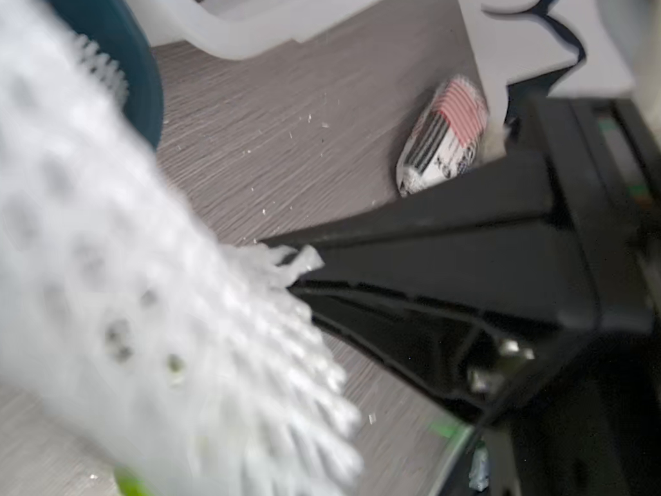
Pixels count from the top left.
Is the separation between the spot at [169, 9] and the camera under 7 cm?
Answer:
no
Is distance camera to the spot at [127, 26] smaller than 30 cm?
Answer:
yes
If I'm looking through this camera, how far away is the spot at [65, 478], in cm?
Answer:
20 cm or so.
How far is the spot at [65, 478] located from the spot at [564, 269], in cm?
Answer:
roughly 24 cm
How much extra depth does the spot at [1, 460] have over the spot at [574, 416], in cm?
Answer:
7 cm farther.
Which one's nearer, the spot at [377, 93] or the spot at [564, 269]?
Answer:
Looks like the spot at [564, 269].
